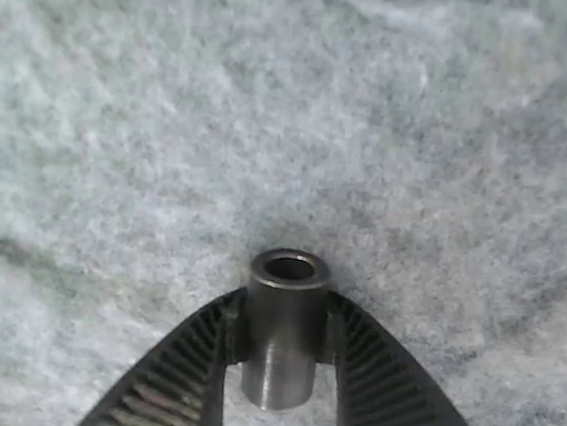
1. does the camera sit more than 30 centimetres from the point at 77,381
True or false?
False
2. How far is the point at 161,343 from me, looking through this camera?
About 10.0 centimetres
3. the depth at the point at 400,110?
About 10.0 centimetres
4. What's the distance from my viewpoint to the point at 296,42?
About 9.7 centimetres
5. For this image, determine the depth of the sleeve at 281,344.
About 10.6 centimetres
